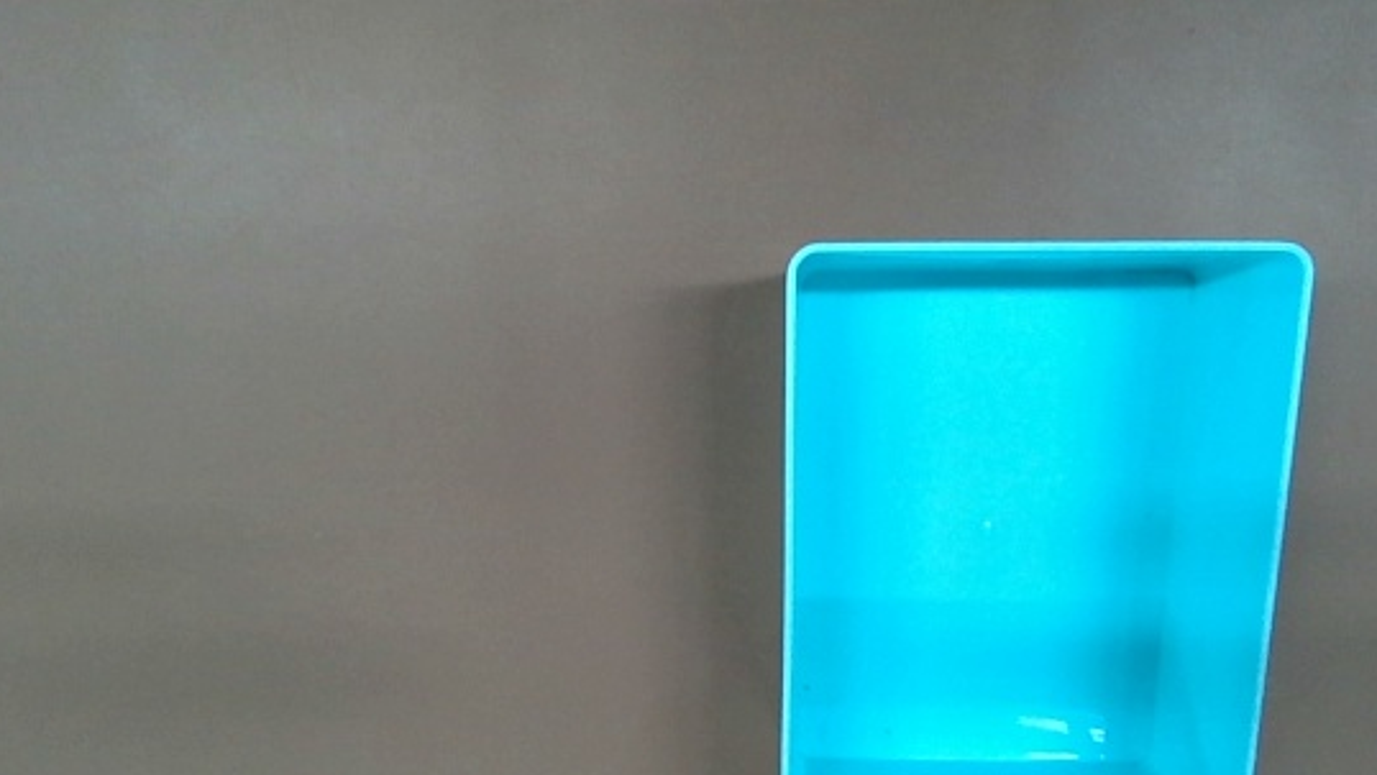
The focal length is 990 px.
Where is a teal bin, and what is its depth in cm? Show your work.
Pixel: (1042, 257)
Edge pixels: (784, 552), (1280, 559)
Size in pixels = sqrt((1280 - 784)^2 + (559 - 552)^2) = 496 px
Physical size ≈ 24.8 cm
Depth = focal length * physical size / size in pixels = 990 * 24.8 / 496 = 49.5 cm
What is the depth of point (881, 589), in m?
0.570
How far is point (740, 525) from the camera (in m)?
0.562
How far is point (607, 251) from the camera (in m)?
0.535
